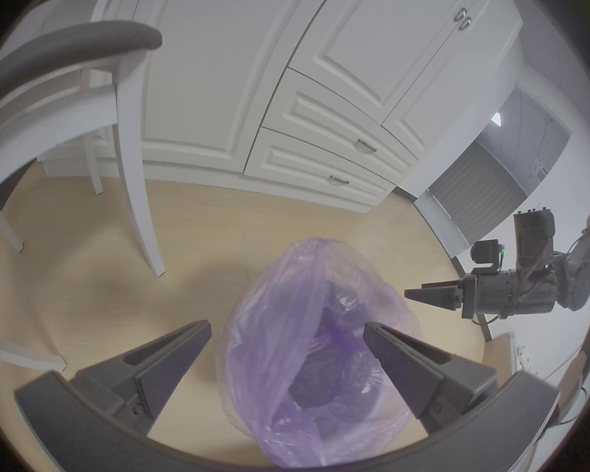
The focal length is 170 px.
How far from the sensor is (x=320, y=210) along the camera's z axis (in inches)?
32.05

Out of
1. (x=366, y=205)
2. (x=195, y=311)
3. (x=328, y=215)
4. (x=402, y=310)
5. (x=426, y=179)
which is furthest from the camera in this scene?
(x=426, y=179)

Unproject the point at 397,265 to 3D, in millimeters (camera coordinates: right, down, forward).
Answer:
(577, 161, 878)

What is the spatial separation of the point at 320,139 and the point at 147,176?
0.605m

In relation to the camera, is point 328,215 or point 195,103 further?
point 328,215

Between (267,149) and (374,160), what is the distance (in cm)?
45.6

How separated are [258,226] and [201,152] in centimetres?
30.1

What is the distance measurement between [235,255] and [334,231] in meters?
0.465

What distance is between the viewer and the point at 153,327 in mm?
262

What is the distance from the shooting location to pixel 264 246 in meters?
0.535

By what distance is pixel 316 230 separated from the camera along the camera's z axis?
709 mm

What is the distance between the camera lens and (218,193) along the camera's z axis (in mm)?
576

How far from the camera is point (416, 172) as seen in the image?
67.61 inches

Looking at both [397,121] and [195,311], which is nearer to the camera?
[195,311]

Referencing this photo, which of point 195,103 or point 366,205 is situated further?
point 366,205

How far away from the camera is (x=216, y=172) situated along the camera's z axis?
0.541 m

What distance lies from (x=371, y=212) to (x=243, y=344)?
1.160 meters

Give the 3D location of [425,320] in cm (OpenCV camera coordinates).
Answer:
(70.5, 44.3, 72.3)

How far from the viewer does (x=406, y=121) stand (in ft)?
1.747

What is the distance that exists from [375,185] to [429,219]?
2201mm

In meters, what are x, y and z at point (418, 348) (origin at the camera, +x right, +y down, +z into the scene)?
(0.052, 0.046, 0.053)

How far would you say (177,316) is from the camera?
0.300m

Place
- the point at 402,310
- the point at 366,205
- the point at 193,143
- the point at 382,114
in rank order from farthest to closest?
the point at 366,205, the point at 382,114, the point at 193,143, the point at 402,310
